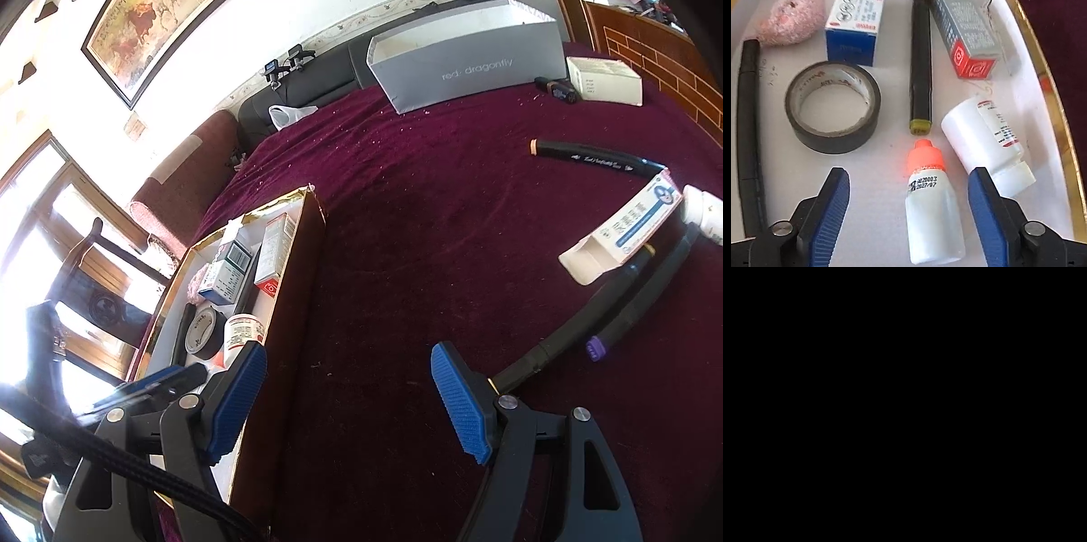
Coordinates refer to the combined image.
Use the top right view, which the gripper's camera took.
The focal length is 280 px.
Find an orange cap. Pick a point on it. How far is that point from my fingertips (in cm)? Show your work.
Where the fingertips would meet: pixel (905, 177), depth ≈ 13.1 cm
Orange cap: pixel (926, 158), depth ≈ 14.7 cm
Ahead = object depth - fingertip depth = 14.7 - 13.1 = 1.6 cm
Right of the fingertips ≈ 1.1 cm
Down from the fingertips ≈ -0.6 cm
Total distance = √(ahead² + right² + down²) = √(1.6² + 1.1² + (-0.6)²) = 2.0 cm
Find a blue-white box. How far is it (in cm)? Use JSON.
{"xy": [859, 10], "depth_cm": 17.7}
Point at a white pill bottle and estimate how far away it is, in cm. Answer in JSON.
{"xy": [990, 143], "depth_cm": 14.3}
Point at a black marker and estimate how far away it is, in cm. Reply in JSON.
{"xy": [920, 58], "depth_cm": 19.3}
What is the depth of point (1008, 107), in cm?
19.7
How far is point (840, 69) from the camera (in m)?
0.17
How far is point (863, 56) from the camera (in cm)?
18.5
